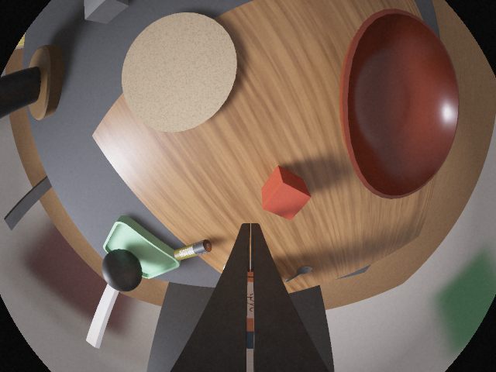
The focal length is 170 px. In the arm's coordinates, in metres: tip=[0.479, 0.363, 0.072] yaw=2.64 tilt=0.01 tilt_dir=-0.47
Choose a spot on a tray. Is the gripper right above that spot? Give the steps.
Tray: at (140, 247)
Going straight down, the gripper lands at: (251, 198)
Gap right in the picture ≈ -0.155 m
Gap up in the picture ≈ -0.090 m
Picture right, in the arm's axes = (cos(yaw), sin(yaw)) = (cos(2.64), sin(2.64)) = (-0.877, 0.481)
Picture up, in the arm's axes = (-sin(yaw), cos(yaw)) = (-0.481, -0.877)
Move = gap right × picture right + gap up × picture up = -0.155 × (-0.877, 0.481) + (-0.090) × (-0.481, -0.877) = (0.179, 0.004) m
New position = tip + move = (0.479, 0.363) + (0.179, 0.004) = (0.658, 0.367) m
Length of the move = √(0.179² + 0.004²) = 0.179 m
Lined up (within 0.02 m)? 0.179 ≥ 0.02, so no
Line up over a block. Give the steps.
Block: at (284, 194)
Going straight down, the gripper lands at: (251, 198)
Gap right in the picture ≈ 0.023 m
Gap up in the picture ≈ 0.023 m
Picture right, in the arm's axes = (cos(yaw), sin(yaw)) = (cos(2.64), sin(2.64)) = (-0.877, 0.481)
Picture up, in the arm's axes = (-sin(yaw), cos(yaw)) = (-0.481, -0.877)
Move = gap right × picture right + gap up × picture up = 0.023 × (-0.877, 0.481) + 0.023 × (-0.481, -0.877) = (-0.031, -0.009) m
New position = tip + move = (0.479, 0.363) + (-0.031, -0.009) = (0.448, 0.354) m
Length of the move = √((-0.031)² + (-0.009)²) = 0.032 m
Lined up already (within 0.02 m)? 0.032 ≥ 0.02, so no
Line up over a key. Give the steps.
Key: at (300, 271)
Going straight down, the gripper lands at: (251, 198)
Gap right in the picture ≈ 0.070 m
Gap up in the picture ≈ -0.128 m
Picture right, in the arm's axes = (cos(yaw), sin(yaw)) = (cos(2.64), sin(2.64)) = (-0.877, 0.481)
Picture up, in the arm's axes = (-sin(yaw), cos(yaw)) = (-0.481, -0.877)
Move = gap right × picture right + gap up × picture up = 0.070 × (-0.877, 0.481) + (-0.128) × (-0.481, -0.877) = (0.000, 0.146) m
New position = tip + move = (0.479, 0.363) + (0.000, 0.146) = (0.479, 0.509) m
Length of the move = √(0.000² + 0.146²) = 0.146 m
Lined up already (within 0.02 m)? 0.146 ≥ 0.02, so no
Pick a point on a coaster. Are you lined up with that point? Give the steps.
Coaster: at (179, 71)
Going straight down, the gripper lands at: (251, 198)
Gap right in the picture ≈ -0.044 m
Gap up in the picture ≈ 0.101 m
Picture right, in the arm's axes = (cos(yaw), sin(yaw)) = (cos(2.64), sin(2.64)) = (-0.877, 0.481)
Picture up, in the arm's axes = (-sin(yaw), cos(yaw)) = (-0.481, -0.877)
Move = gap right × picture right + gap up × picture up = -0.044 × (-0.877, 0.481) + 0.101 × (-0.481, -0.877) = (-0.010, -0.110) m
New position = tip + move = (0.479, 0.363) + (-0.010, -0.110) = (0.469, 0.253) m
Length of the move = √((-0.010)² + (-0.110)²) = 0.110 m
Lined up (within 0.02 m)? 0.110 ≥ 0.02, so no
